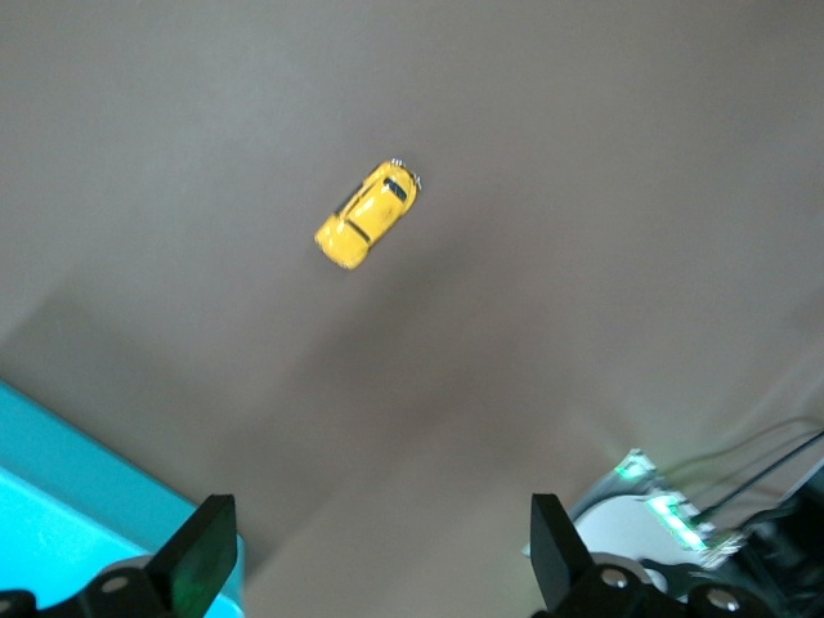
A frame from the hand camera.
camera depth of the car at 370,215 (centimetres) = 43.7
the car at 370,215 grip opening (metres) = 0.044
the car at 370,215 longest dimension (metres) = 0.106
